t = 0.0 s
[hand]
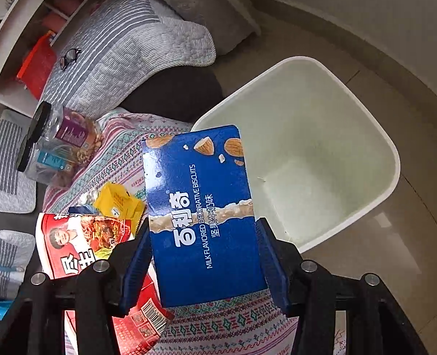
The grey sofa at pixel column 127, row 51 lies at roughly 37.4 cm from the camera.
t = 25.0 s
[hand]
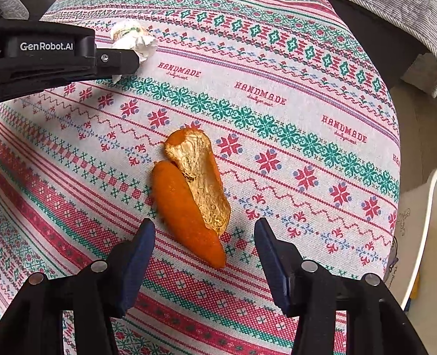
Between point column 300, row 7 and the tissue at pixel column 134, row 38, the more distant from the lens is point column 300, row 7.
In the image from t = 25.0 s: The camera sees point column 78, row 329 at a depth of 4.5 cm.
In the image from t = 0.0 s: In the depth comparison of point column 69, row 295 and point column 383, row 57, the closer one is point column 69, row 295.
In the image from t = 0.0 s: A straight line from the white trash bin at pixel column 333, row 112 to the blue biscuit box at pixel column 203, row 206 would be 28.3 cm long.
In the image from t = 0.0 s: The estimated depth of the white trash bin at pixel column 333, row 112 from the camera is 29.6 cm.
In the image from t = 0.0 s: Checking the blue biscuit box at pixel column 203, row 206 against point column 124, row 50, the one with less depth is the blue biscuit box at pixel column 203, row 206.
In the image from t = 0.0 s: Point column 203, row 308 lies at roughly 24.2 cm from the camera.
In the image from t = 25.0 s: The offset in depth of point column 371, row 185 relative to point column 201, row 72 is -3.0 cm.
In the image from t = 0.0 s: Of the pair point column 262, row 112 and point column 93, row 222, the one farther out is point column 262, row 112.
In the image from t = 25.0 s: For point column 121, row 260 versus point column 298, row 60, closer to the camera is point column 121, row 260.
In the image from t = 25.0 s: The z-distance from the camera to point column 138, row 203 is 14.7 cm.
